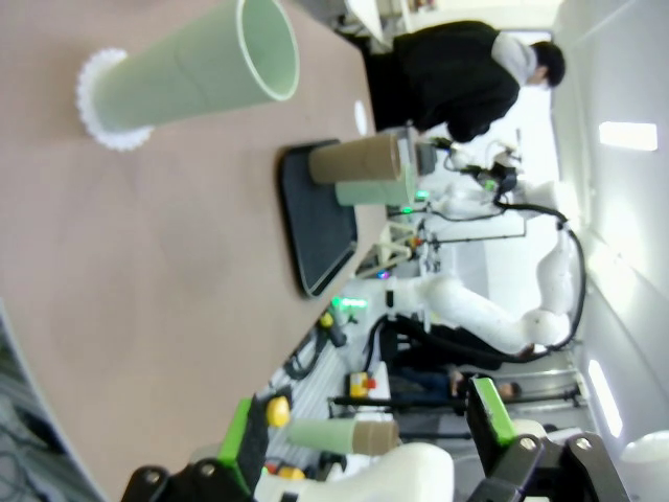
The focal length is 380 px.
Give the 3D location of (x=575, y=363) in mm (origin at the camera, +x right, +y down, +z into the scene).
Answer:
(2904, 1213, 3670)

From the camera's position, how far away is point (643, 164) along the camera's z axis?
81.97 inches

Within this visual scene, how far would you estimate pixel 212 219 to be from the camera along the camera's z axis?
0.429 meters

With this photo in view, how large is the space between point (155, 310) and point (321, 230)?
1.322ft

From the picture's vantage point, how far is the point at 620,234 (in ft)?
8.559

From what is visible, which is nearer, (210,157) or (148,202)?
(148,202)

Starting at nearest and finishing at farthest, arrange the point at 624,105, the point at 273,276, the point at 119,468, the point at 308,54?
the point at 119,468 < the point at 273,276 < the point at 308,54 < the point at 624,105

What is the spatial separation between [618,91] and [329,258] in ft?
9.931

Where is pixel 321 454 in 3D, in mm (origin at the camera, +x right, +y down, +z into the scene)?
(-17, 601, 1069)

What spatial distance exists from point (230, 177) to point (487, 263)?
3551 millimetres

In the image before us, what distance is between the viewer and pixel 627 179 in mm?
2358

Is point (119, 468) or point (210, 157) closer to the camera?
point (119, 468)

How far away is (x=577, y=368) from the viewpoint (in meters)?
3.599

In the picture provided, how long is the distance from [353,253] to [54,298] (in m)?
0.694

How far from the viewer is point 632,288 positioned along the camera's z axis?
244.3 cm

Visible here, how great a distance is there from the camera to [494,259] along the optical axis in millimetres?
3541

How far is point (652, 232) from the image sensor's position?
2.089 metres

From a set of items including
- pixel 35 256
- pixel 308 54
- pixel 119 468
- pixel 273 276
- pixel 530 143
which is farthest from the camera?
pixel 530 143

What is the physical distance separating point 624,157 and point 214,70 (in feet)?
10.976

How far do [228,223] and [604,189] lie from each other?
3.577 m

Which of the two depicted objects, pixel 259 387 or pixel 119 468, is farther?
pixel 259 387

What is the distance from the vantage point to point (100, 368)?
277 mm

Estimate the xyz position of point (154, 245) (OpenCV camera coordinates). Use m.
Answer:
(-0.169, -0.014, 0.346)
